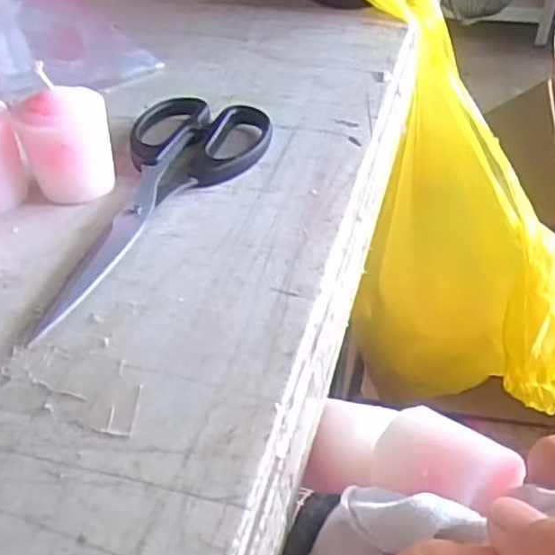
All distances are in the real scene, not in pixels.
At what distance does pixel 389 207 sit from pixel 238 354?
387 millimetres

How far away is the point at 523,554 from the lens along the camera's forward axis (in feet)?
0.527

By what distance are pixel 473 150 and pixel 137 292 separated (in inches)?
13.48

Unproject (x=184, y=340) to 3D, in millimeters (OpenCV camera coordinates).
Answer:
(-33, 23, 244)

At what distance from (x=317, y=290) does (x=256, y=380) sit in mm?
51

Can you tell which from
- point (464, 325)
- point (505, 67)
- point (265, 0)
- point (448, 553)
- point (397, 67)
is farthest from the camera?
point (505, 67)

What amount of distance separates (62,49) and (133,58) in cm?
6.4

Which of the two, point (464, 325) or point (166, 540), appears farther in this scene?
point (464, 325)

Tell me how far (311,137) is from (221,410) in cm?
17.7

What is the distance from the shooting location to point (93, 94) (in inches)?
11.89

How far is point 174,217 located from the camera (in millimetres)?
298

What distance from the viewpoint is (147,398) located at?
0.224m

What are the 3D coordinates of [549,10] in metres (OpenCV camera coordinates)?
(0.848, -0.833, 2.111)

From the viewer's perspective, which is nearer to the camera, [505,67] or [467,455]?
[467,455]

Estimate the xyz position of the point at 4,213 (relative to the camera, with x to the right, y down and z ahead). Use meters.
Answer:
(-0.123, -0.029, 0.306)

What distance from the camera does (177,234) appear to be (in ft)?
0.951

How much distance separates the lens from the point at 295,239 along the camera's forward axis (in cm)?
28.7

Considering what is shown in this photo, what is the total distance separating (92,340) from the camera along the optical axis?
0.801ft

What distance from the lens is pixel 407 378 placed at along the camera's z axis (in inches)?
25.68

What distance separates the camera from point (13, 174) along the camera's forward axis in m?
0.303

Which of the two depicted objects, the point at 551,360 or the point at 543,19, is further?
the point at 543,19

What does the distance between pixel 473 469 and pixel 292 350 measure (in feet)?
0.238

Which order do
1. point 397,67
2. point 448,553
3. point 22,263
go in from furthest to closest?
point 397,67, point 22,263, point 448,553
